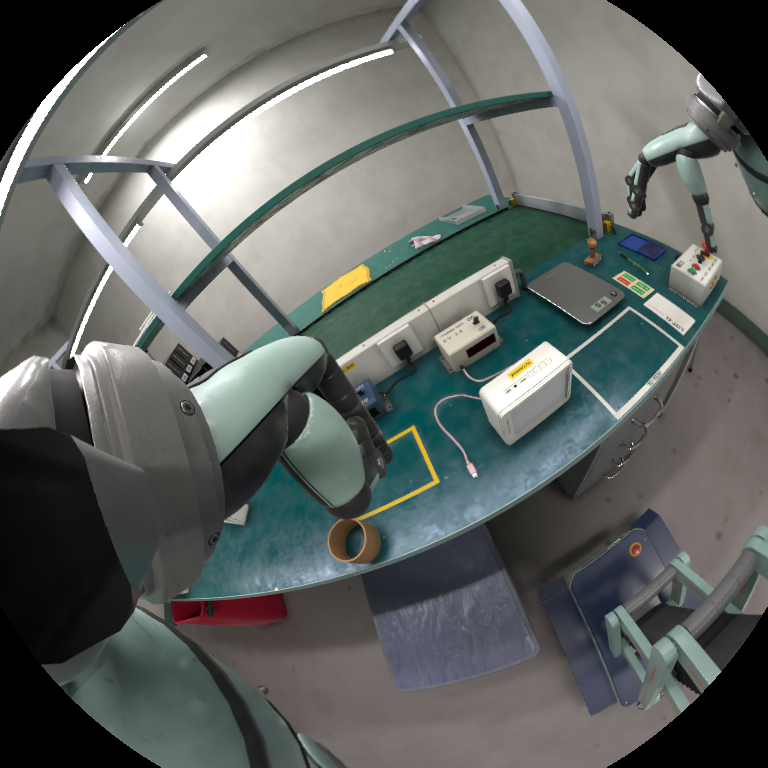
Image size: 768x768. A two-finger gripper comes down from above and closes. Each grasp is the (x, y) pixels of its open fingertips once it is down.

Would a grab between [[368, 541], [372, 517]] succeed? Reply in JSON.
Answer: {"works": false, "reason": "slips"}

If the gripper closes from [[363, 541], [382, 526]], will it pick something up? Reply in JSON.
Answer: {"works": true}

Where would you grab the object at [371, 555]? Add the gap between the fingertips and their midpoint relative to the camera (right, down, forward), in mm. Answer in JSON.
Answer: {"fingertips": [[368, 566], [372, 519]], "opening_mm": 89, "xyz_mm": [-23, 276, 409]}

